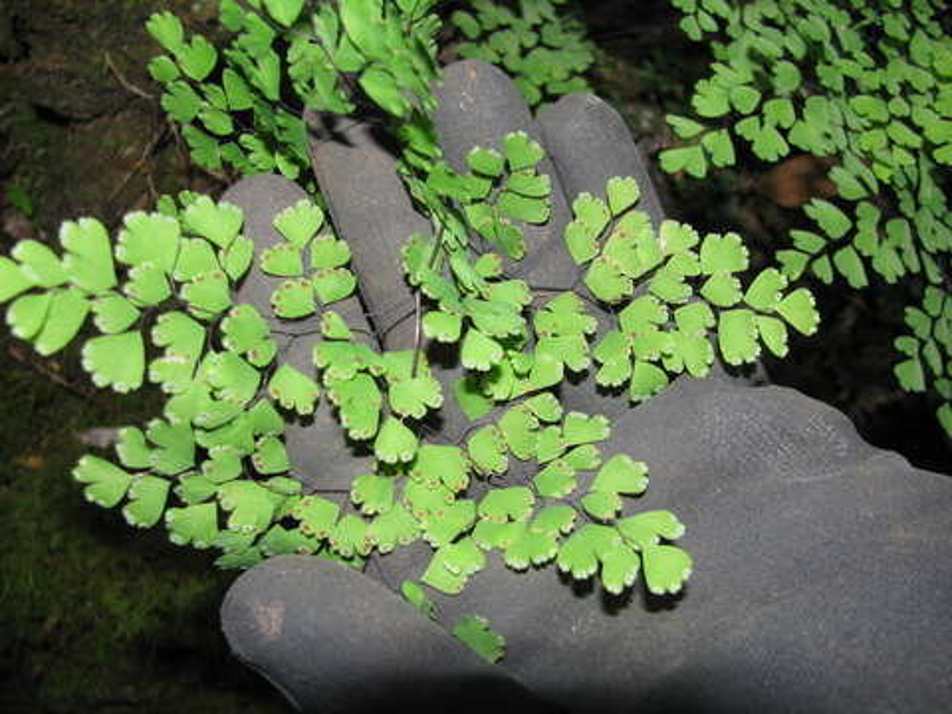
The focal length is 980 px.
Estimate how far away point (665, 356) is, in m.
0.257
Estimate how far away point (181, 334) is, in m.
0.219
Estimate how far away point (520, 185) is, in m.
0.244
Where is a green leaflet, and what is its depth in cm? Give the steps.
Location: (62, 320)
Edge pixels: (42, 354), (78, 290)
Span in the image = sqrt((78 - 42)**2 + (354 - 290)**2) = 73 px
Physical span ~ 1.5 cm
Distance = focal length * physical span / span in the image = 980 * 1.5 / 73 = 20.1 cm
